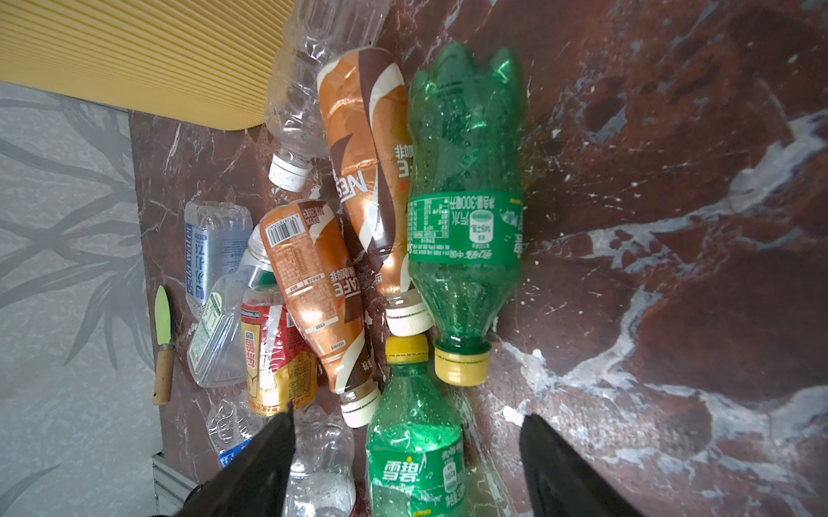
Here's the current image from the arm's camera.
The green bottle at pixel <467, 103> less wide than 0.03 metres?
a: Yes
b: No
b: No
